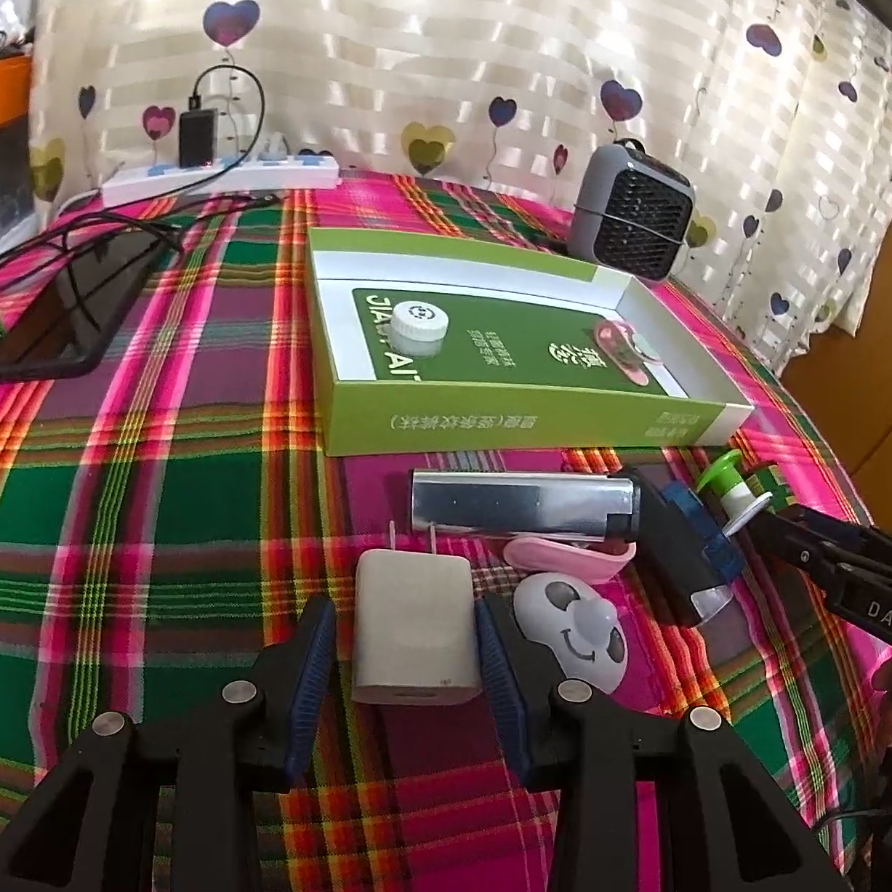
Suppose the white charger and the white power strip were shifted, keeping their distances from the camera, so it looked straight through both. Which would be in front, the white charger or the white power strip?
the white charger
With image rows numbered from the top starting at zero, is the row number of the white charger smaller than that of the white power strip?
no
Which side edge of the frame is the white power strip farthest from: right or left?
right
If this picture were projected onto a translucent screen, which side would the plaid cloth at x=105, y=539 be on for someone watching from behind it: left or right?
right
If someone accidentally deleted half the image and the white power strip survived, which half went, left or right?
right
